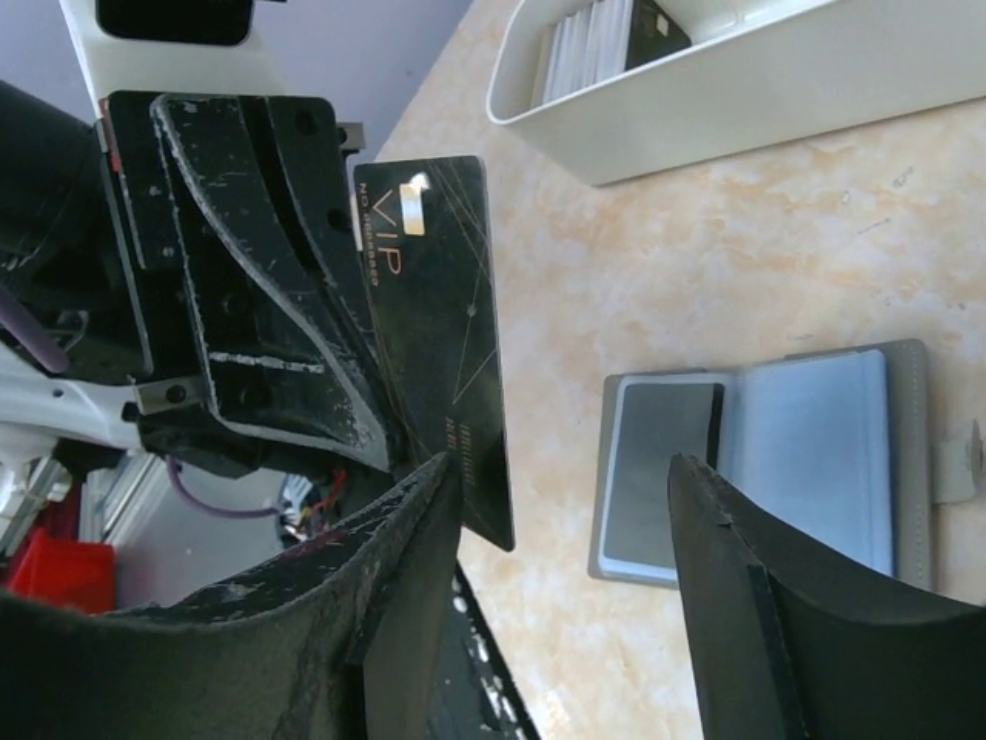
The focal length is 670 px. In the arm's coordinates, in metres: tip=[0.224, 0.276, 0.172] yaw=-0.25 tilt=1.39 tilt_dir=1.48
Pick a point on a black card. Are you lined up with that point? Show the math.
Black card: at (433, 324)
Where the gripper would land if it went straight down: (834, 568)
Offset right in the picture: about -0.013 m
Offset up in the picture: about 0.028 m
Picture right, in the arm's axes = (cos(yaw), sin(yaw)) = (cos(-0.25), sin(-0.25)) = (0.969, -0.247)
Picture up, in the arm's axes = (-sin(yaw), cos(yaw)) = (0.247, 0.969)
Move = offset right * picture right + offset up * picture up = -0.013 * (0.969, -0.247) + 0.028 * (0.247, 0.969) = (-0.006, 0.030) m
New position = tip + move = (0.224, 0.276) + (-0.006, 0.030) = (0.218, 0.306) m
Distance to move = sqrt((-0.006)^2 + 0.030^2) = 0.031 m
Lined up (within 0.02 m)? 0.031 >= 0.02, so no
